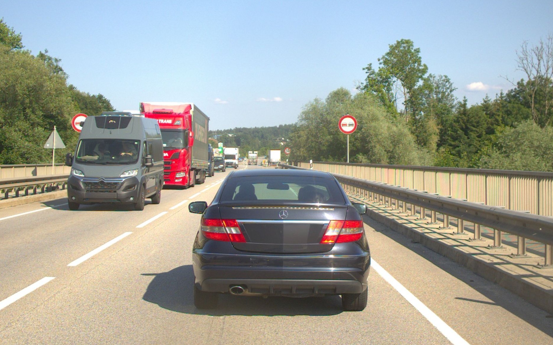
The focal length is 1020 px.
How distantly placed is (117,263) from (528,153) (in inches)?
2339

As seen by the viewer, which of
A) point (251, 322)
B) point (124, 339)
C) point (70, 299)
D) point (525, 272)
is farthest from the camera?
point (525, 272)

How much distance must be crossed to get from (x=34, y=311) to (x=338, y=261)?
3221mm

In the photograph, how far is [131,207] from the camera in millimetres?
29449

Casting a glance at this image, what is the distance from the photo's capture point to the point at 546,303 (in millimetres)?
10243

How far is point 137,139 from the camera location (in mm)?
29171

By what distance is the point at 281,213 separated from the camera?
865cm

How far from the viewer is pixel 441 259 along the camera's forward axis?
15.2 m

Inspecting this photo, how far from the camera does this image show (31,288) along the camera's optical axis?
11.4 meters

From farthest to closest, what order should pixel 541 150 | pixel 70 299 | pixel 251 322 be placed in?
pixel 541 150, pixel 70 299, pixel 251 322

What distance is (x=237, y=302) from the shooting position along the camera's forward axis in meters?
8.64

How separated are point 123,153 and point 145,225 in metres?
10.5

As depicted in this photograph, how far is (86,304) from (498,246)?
7156 mm

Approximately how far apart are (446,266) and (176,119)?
33.5m

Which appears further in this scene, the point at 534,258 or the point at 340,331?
the point at 534,258

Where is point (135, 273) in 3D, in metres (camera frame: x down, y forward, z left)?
(1.32, 13.28, 1.85)

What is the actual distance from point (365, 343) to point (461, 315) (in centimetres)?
183

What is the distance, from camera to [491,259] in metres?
13.5

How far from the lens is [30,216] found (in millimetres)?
24803

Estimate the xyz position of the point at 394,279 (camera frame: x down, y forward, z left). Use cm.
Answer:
(133, 1264, -147)

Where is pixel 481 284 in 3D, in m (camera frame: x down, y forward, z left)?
(1.34, 12.25, -2.47)

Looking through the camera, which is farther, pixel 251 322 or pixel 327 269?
pixel 251 322

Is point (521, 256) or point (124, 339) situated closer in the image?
point (124, 339)
